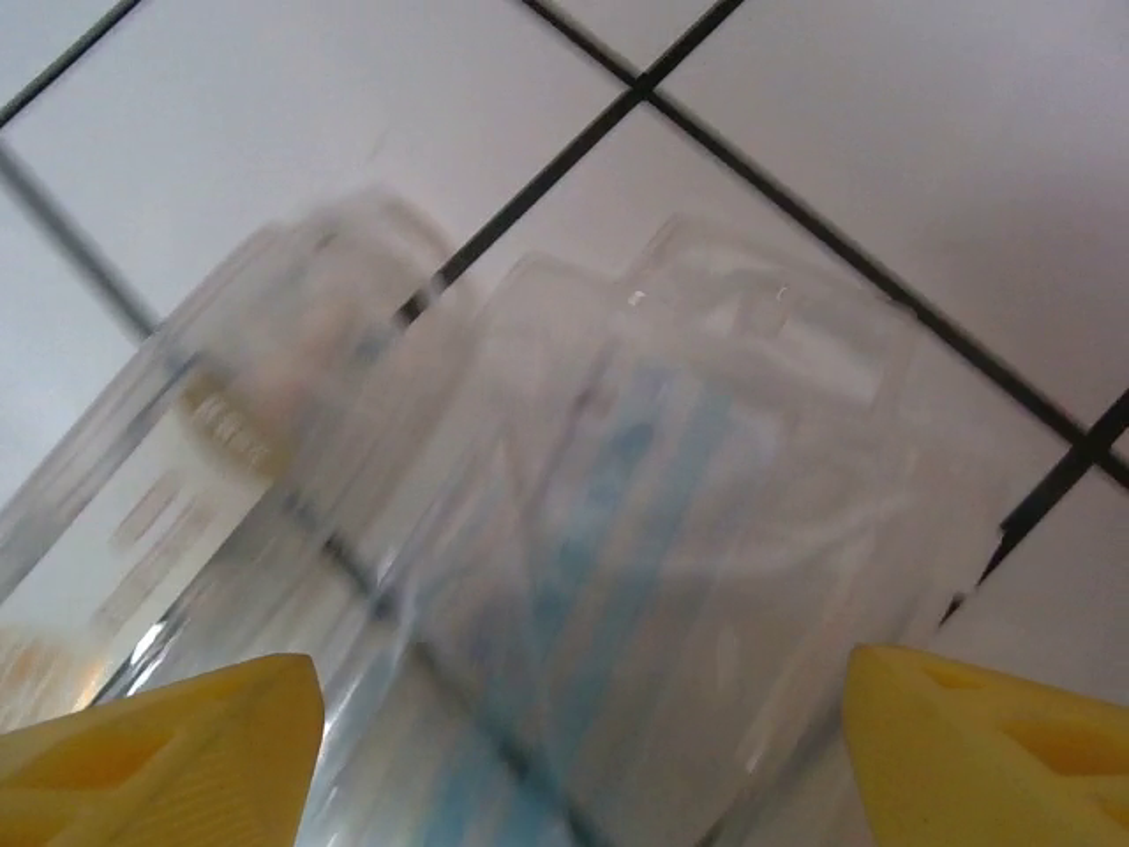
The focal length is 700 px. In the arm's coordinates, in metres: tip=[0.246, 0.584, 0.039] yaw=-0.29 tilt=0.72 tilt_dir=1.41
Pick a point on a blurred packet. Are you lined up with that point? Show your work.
Blurred packet: at (618, 567)
Where the gripper would land if it went straight down: (593, 674)
Error right in the image ≈ 0.004 m
Error up in the image ≈ 0.017 m
Image right, in the arm's axes = (cos(yaw), sin(yaw)) = (cos(-0.29), sin(-0.29)) = (0.958, -0.286)
Image up, in the arm's axes = (-sin(yaw), cos(yaw)) = (0.286, 0.958)
Move = error right × image right + error up × image up = 0.004 × (0.958, -0.286) + 0.017 × (0.286, 0.958) = (0.009, 0.015) m
New position = tip + move = (0.246, 0.584) + (0.009, 0.015) = (0.255, 0.599) m
Distance to move = √(0.009² + 0.015²) = 0.017 m
Lined up (within 0.02 m)? 0.017 < 0.02, so yes
